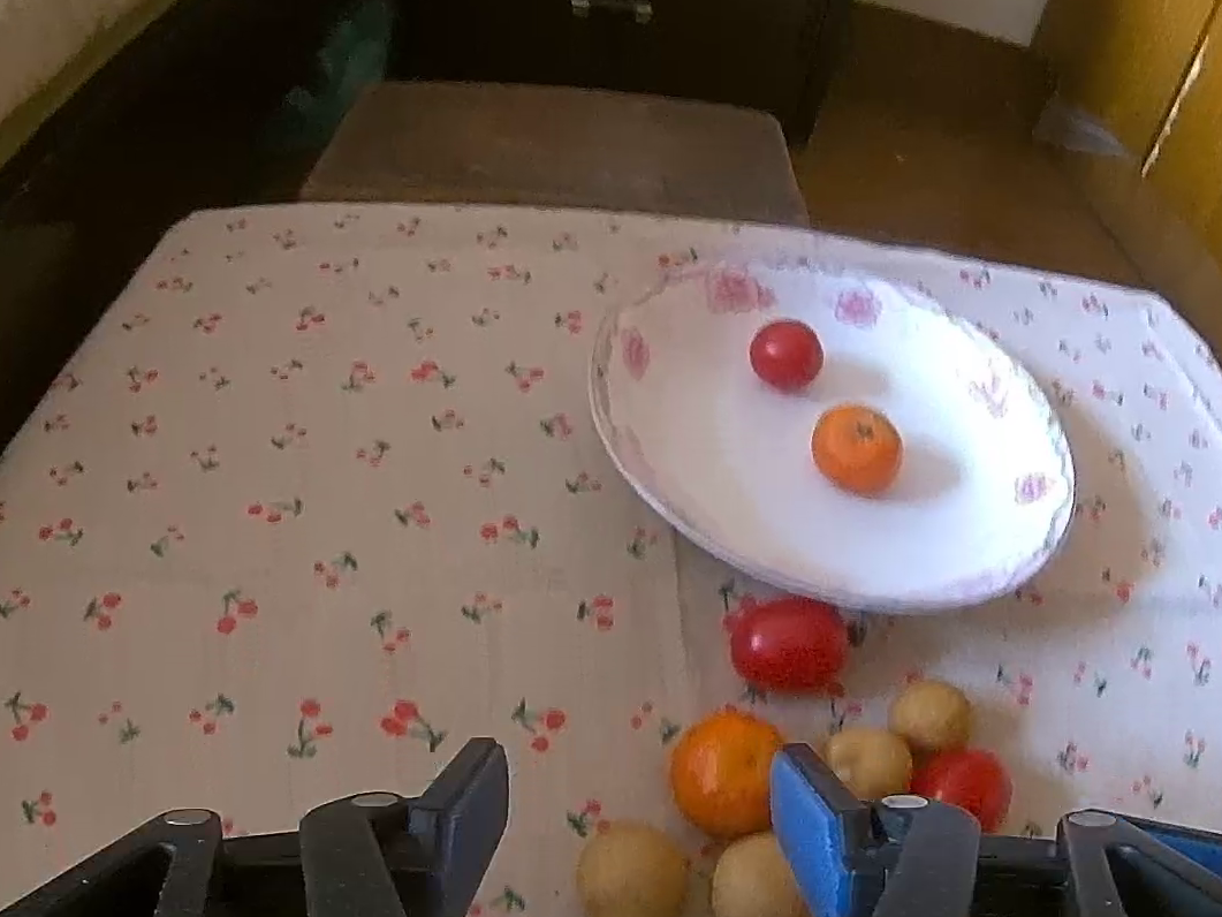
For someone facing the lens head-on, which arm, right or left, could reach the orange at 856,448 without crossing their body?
Left.
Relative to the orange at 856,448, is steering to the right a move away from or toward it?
Toward.
